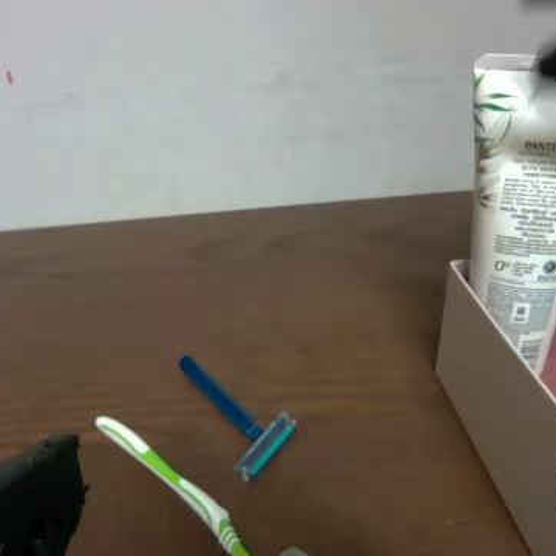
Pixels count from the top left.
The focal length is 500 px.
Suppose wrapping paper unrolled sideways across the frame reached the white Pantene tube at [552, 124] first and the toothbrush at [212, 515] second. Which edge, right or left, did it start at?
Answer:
Right
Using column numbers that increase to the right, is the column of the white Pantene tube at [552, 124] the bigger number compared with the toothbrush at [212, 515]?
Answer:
Yes
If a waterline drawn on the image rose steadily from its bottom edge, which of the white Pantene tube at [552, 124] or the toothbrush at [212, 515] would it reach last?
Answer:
The white Pantene tube
